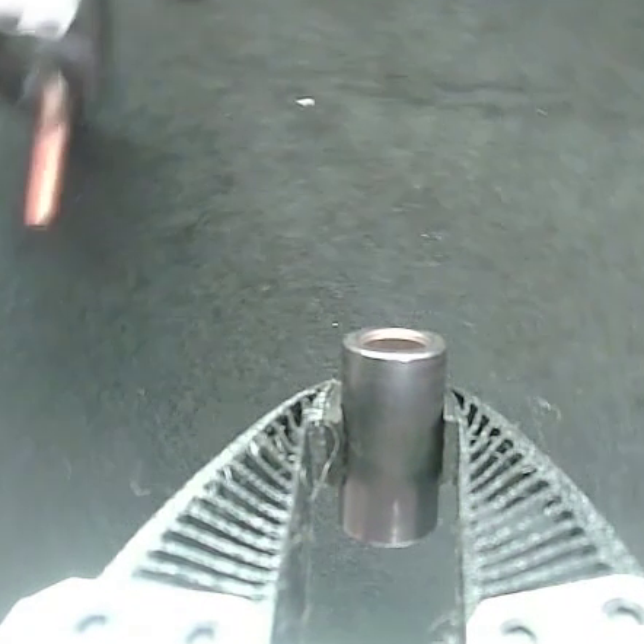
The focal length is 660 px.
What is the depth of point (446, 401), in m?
0.12
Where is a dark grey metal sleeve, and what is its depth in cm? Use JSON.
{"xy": [395, 399], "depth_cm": 11.3}
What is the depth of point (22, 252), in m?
0.25
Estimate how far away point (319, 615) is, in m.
0.21
